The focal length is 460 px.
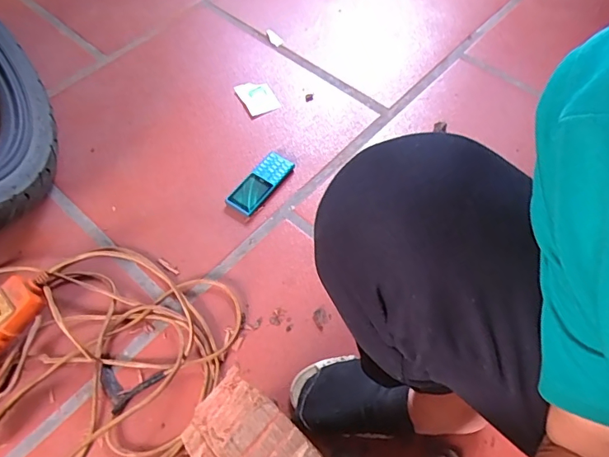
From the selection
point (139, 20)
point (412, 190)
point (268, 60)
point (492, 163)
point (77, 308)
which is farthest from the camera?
point (139, 20)

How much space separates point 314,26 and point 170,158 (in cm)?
48.3

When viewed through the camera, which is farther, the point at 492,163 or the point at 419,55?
the point at 419,55

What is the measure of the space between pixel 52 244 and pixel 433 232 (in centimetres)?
65.8

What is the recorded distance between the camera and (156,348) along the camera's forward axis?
62.5 cm

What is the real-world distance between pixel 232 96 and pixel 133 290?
41.0cm

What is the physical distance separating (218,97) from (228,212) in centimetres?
26.0

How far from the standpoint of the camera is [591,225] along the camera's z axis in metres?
0.190

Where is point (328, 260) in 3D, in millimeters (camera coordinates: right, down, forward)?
(13, 18, 263)

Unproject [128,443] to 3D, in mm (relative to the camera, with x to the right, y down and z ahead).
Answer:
(-217, 263, 562)

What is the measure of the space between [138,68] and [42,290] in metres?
0.495

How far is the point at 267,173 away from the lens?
30.18 inches

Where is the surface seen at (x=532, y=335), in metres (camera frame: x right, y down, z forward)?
(0.126, 0.059, 0.261)

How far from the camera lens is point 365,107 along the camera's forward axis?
0.879 m

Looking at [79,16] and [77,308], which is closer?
[77,308]

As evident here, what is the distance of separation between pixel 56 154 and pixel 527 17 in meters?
0.996

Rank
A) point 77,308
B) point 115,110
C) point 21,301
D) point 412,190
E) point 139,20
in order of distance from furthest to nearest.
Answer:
point 139,20 > point 115,110 > point 77,308 > point 21,301 > point 412,190

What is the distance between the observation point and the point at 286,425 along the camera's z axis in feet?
1.022

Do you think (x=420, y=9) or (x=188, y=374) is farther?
(x=420, y=9)

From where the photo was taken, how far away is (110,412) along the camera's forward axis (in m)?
0.579

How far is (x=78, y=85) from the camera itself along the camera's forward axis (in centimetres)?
85.4

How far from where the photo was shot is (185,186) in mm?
764

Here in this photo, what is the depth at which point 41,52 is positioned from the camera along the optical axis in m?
0.887
